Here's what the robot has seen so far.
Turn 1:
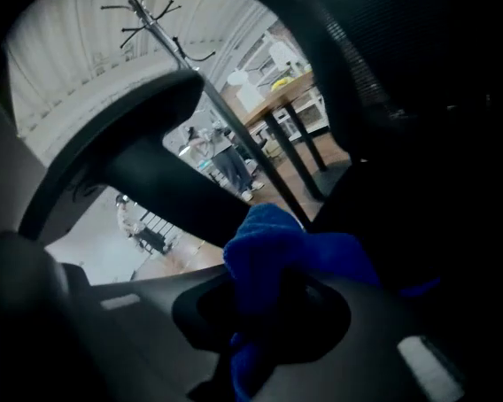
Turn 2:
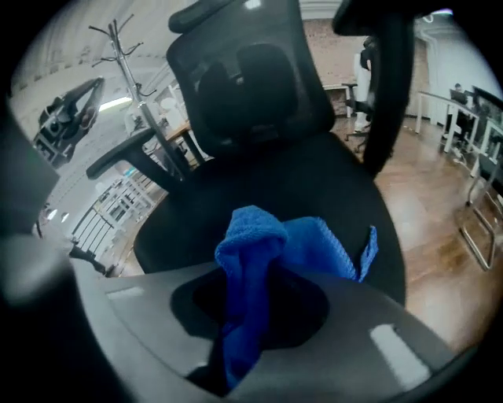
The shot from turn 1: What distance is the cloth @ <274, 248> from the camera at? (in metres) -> 0.086
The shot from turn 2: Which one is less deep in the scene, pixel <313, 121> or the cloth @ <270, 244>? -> cloth @ <270, 244>
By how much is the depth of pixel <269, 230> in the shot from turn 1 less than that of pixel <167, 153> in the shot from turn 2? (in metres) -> 0.520
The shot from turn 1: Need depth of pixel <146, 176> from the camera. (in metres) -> 0.107
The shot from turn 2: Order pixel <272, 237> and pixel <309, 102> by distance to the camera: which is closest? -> pixel <272, 237>
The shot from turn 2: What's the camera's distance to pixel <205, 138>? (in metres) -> 0.392
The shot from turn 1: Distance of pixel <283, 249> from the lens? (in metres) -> 0.087
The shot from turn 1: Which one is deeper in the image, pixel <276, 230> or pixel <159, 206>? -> pixel <159, 206>
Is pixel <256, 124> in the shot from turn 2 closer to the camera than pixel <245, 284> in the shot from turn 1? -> no
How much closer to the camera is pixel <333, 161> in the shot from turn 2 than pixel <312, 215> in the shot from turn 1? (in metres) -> 0.666
